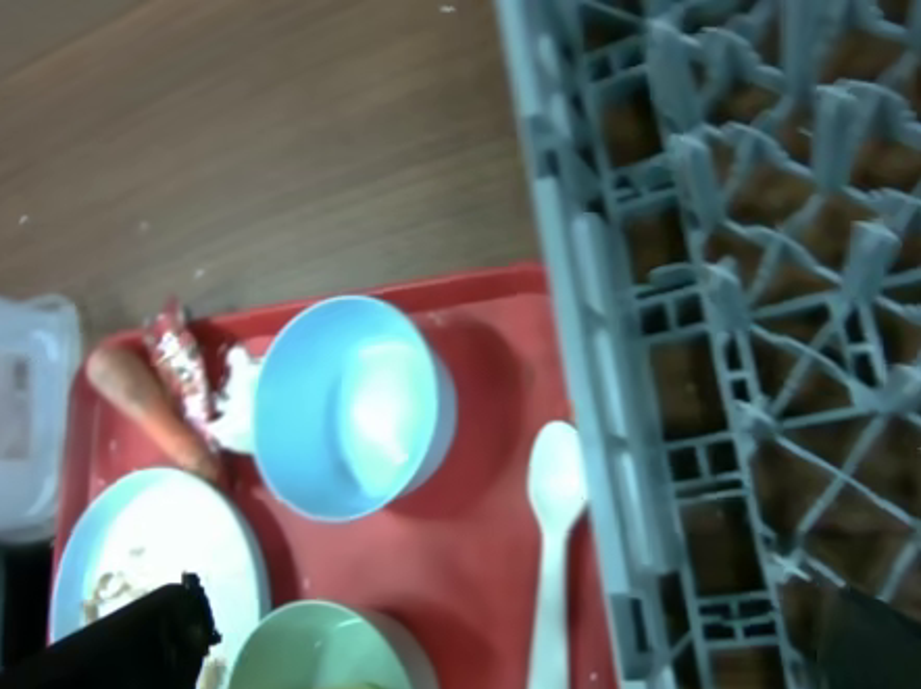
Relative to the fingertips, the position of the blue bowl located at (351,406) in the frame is higher.
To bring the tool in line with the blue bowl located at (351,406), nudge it left.
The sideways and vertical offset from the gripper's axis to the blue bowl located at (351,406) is 0.097m to the left and 0.115m down.
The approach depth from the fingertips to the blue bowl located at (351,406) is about 0.286m.
